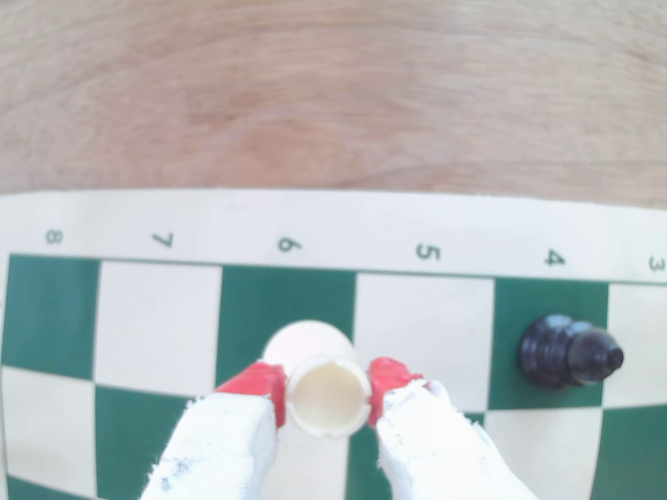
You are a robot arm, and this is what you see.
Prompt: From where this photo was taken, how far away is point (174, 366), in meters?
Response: 0.153 meters

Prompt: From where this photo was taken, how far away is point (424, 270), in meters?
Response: 0.155 meters

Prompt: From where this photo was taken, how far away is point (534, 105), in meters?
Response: 0.162 meters

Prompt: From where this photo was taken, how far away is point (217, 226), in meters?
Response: 0.160 meters

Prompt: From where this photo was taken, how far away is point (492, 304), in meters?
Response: 0.152 meters

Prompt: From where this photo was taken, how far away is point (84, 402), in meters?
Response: 0.152 meters

